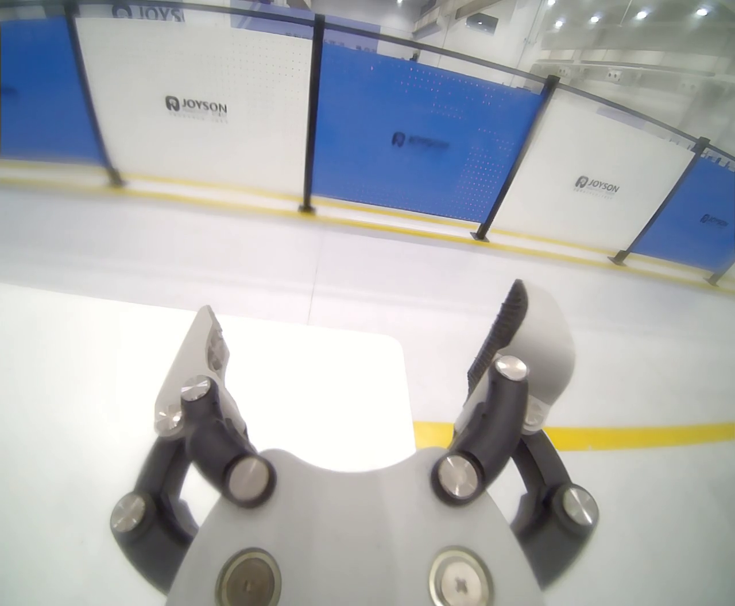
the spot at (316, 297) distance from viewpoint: 1.46 m
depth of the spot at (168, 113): 1.75 m
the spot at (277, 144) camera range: 1.90 m
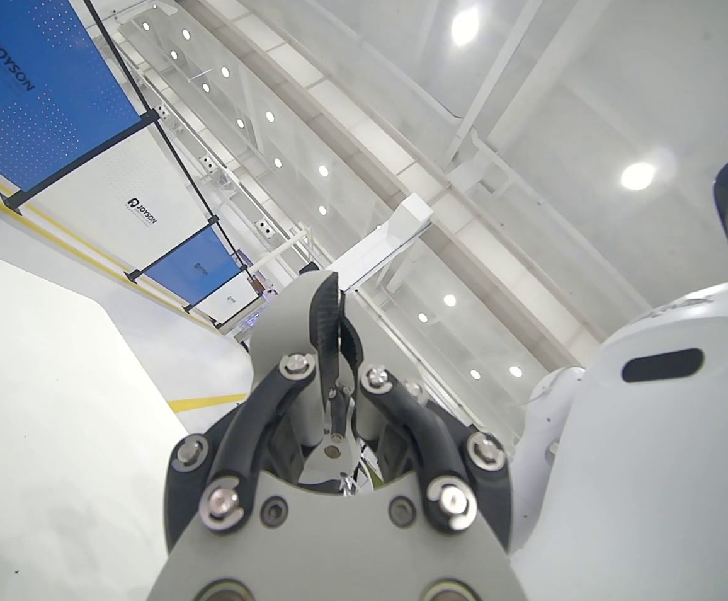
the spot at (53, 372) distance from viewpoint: 0.36 m
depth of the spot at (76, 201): 2.10 m
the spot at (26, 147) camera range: 1.58 m
